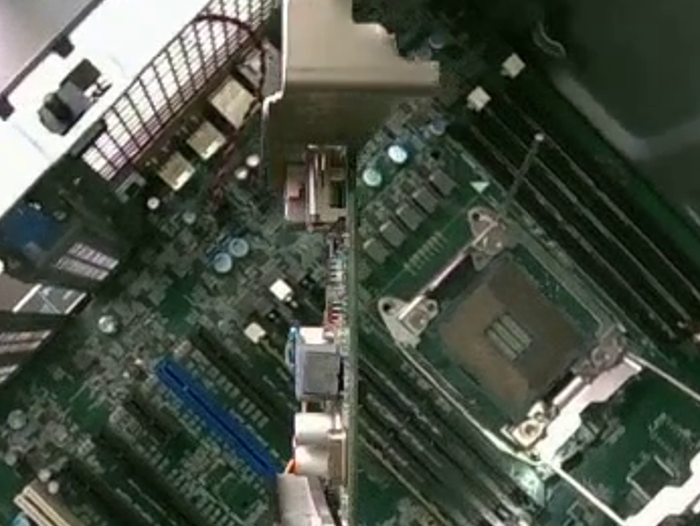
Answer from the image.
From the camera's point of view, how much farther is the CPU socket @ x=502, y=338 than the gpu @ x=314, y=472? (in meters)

0.209 m

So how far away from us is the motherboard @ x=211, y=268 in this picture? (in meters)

0.351 m

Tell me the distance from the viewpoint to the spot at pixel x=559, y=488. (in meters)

0.359 m

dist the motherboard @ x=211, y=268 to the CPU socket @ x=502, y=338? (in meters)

0.133 m

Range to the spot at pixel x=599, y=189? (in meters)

0.371 m

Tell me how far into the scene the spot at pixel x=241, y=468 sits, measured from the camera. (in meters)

0.345 m

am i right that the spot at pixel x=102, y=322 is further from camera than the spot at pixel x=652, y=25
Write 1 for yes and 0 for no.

1

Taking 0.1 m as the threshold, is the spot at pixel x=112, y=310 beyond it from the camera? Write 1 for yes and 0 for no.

1

